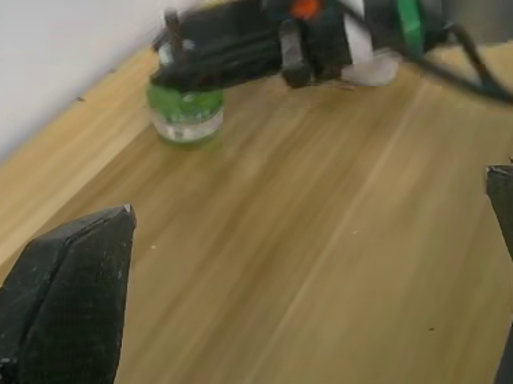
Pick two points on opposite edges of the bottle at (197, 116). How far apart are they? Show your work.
Actual size ≈ 4.1 cm
Endpoints: (151, 112), (222, 119)
Size in pixels = √((222 − 151)² + (119 − 112)²) = 71 px
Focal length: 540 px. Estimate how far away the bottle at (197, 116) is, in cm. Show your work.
Depth = focal length × actual size / size in pixels = 540 × 4.1 / 71 = 31.2 cm
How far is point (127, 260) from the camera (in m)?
0.101
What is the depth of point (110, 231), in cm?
9.3
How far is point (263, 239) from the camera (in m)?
0.284
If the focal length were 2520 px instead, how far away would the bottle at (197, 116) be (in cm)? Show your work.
Depth = focal length × actual size / size in pixels = 2520 × 4.1 / 71 = 145.5 cm
